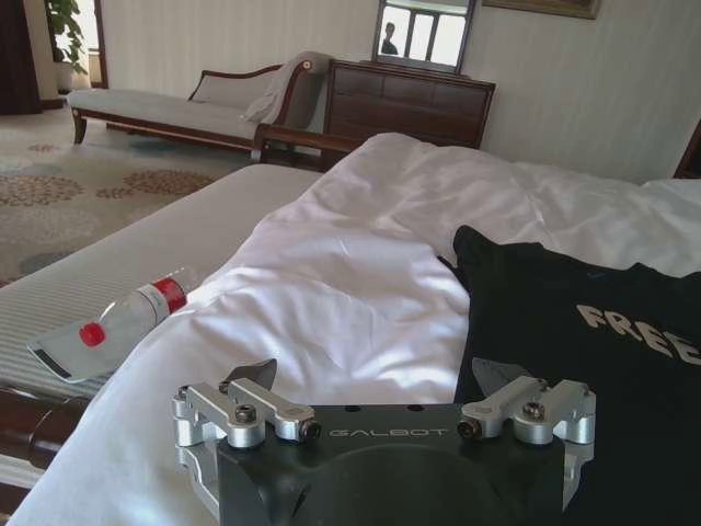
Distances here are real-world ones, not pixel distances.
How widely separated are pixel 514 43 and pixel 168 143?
2.910m

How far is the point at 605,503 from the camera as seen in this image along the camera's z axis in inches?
12.31

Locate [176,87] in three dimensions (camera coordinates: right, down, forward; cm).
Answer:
(-153.2, -159.3, 374.0)

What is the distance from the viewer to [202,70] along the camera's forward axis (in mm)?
3635

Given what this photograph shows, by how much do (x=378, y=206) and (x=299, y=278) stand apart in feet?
1.375

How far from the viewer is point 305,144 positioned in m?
1.801

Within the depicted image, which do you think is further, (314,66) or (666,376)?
(314,66)

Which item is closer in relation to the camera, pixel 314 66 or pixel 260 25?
pixel 314 66

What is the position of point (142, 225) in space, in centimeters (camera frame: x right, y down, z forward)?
(-50.8, -10.8, 104.3)

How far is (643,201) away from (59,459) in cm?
148.1

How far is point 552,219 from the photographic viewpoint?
0.925 metres

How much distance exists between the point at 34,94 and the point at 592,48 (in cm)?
483.4

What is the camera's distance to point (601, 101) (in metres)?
3.241

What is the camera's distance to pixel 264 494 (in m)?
0.120

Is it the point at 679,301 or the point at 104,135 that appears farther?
the point at 104,135

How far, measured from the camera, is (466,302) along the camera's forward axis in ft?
1.662

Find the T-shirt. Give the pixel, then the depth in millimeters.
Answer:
(570, 329), 498 millimeters

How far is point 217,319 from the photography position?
0.379 metres
